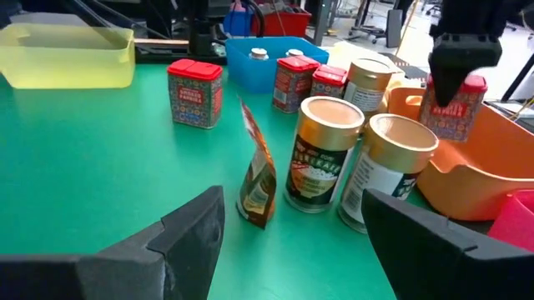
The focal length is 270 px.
1. What's the camera's distance to the orange tray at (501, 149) (centimeters)? A rough figure will do.
Approx. 36 cm
2. How deep is the brown packet relative to the fingertips, in the gripper's pointing direction (centimeters)? A rough figure will do.
Approx. 11 cm
3. Left or right: where is the brown packet relative to the jaws?
Left
4. Relative to the hand, does the orange tray fall on the left or right?
Right
